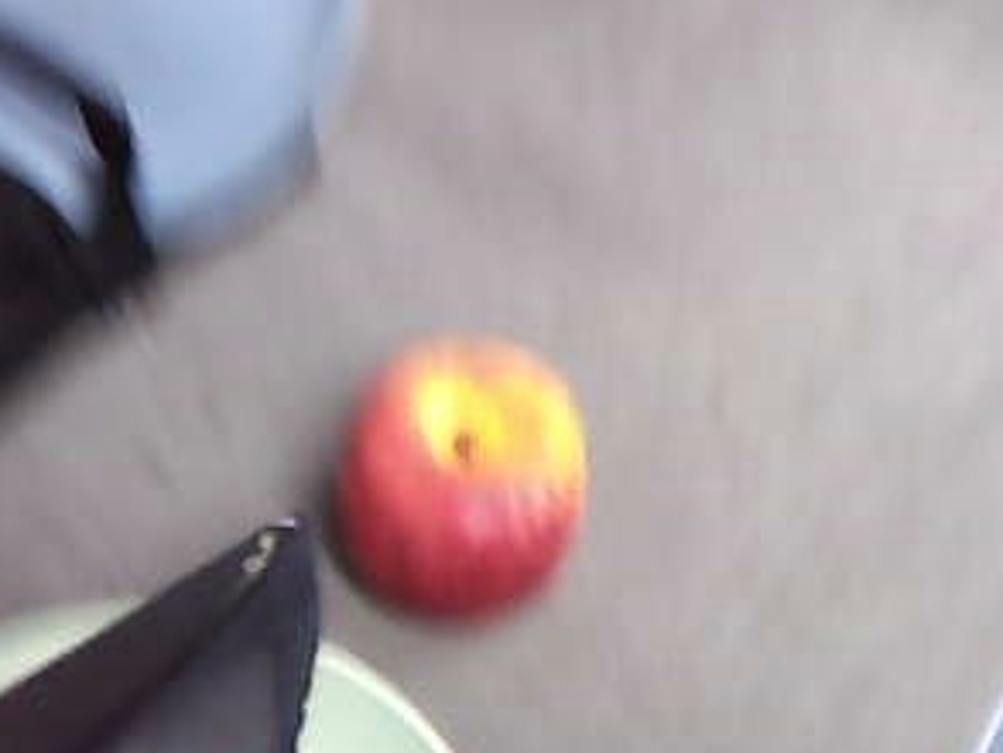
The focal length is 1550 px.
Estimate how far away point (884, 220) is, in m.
0.60
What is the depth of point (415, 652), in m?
0.46
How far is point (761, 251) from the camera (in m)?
0.58
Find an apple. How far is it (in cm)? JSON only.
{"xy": [467, 477], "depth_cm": 42.7}
